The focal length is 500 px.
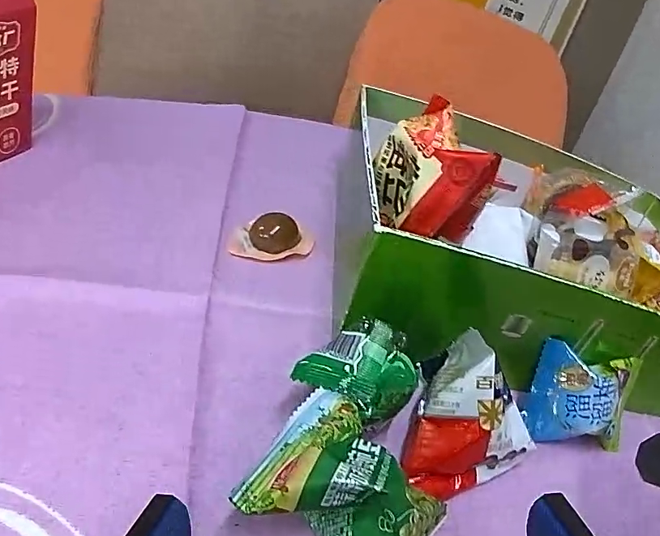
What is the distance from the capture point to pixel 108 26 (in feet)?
2.165

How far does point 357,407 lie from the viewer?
167mm

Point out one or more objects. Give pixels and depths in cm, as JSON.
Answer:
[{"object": "small brown jelly cup", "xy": [272, 237], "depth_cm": 26.8}, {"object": "green box", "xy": [520, 315], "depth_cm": 20.0}, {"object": "blue plum packet", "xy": [580, 400], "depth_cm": 19.8}, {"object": "red packet", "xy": [439, 169], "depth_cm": 19.0}, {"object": "red-and-white packet", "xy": [463, 436], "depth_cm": 16.8}]

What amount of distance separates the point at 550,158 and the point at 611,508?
27.7 centimetres

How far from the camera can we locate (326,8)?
71.1 centimetres

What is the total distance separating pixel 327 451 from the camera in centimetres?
14.1

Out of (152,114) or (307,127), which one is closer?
(152,114)

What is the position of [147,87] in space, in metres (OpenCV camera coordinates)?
(-0.289, -0.297, 0.728)

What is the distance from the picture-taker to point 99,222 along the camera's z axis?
0.261 metres

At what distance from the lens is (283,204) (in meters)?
0.316

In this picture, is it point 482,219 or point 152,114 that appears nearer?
point 482,219

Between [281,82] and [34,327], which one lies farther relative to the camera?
[281,82]

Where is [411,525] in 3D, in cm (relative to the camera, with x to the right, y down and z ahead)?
(2.4, 7.6, 13.3)

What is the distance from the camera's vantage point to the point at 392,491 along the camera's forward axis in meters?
0.139

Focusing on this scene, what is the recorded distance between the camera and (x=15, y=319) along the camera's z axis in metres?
0.192

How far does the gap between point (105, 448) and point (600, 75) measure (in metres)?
1.212

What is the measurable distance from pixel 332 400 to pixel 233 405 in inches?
1.73

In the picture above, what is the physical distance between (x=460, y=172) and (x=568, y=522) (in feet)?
0.433
